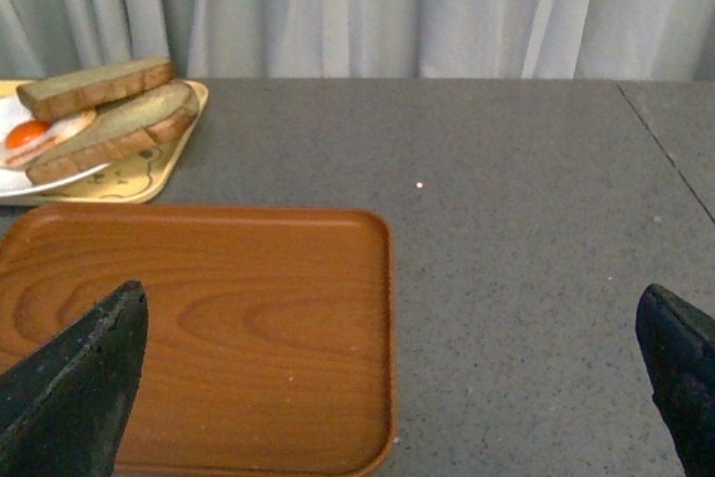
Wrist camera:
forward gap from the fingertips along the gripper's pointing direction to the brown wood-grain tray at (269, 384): 17.1 cm
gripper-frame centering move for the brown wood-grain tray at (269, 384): 5.4 cm to the left / 22.6 cm down
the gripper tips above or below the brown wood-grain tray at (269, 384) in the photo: above
